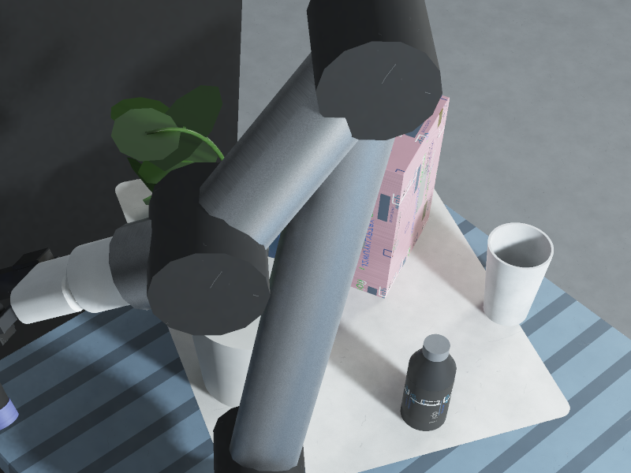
Measured in 3D, the distance from point <433, 336> to the cup at <510, 281> is 0.17 metres.
Measured from the camera, the bottle at <428, 385> is 1.52 metres away.
Out of point <564, 278> and point <414, 229>, closest to the camera is point <414, 229>.
